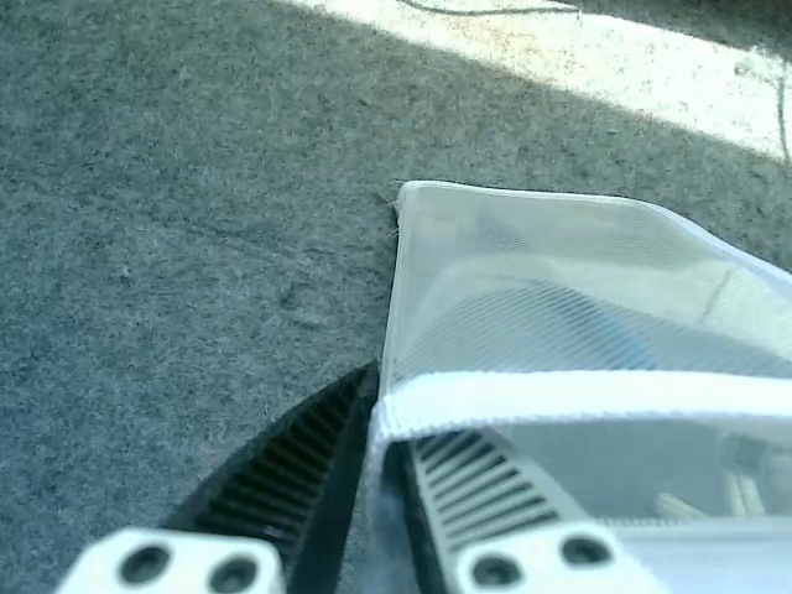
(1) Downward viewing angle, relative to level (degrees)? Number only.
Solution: 80
